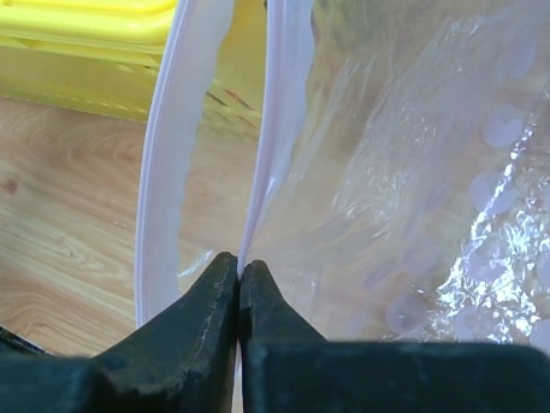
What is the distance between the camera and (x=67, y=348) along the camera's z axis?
1.337 ft

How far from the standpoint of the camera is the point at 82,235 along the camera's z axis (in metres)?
0.425

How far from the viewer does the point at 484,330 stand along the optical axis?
0.307m

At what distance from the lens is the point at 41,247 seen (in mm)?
437

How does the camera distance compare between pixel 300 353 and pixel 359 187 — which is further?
pixel 359 187

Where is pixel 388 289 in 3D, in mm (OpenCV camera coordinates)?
(68, 50, 314)

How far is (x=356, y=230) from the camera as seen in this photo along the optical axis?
0.316m

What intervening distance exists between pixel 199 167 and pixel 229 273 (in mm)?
276

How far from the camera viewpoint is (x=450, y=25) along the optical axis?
1.069ft

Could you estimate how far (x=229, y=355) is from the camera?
10.1cm

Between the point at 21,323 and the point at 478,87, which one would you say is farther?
the point at 21,323

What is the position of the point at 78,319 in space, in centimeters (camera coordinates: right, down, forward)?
(-15.8, 9.1, 40.9)

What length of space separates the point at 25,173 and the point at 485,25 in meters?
0.392

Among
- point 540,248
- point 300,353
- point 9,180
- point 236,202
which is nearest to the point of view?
point 300,353

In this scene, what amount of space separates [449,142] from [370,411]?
314mm

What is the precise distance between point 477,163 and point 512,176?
0.071 feet

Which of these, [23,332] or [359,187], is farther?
[23,332]

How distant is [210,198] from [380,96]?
5.80 inches

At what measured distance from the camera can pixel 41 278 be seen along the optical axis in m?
0.430

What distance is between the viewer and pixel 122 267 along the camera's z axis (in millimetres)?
404

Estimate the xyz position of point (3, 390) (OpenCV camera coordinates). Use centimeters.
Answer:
(-1.7, 1.2, 3.2)

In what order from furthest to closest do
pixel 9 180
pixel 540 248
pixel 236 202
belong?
pixel 9 180
pixel 236 202
pixel 540 248

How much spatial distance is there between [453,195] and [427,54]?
9.0cm
